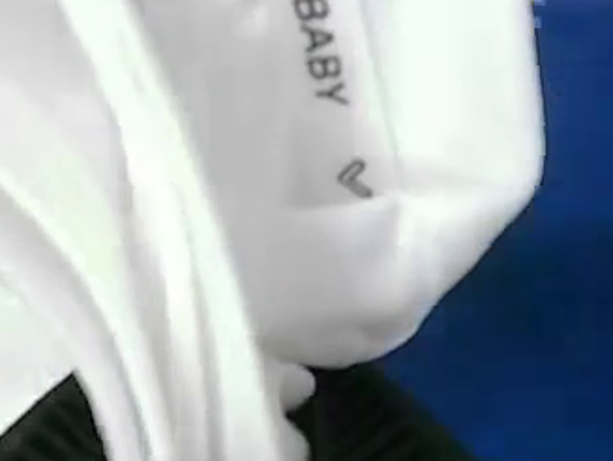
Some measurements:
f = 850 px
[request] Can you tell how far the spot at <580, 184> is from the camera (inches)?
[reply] 8.4
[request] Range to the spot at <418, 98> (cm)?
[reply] 12.0
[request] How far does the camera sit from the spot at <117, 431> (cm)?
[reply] 9.6
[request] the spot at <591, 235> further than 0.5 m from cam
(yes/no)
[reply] no
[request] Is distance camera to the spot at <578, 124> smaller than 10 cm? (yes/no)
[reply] no
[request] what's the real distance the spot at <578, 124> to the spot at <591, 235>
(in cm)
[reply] 2.8
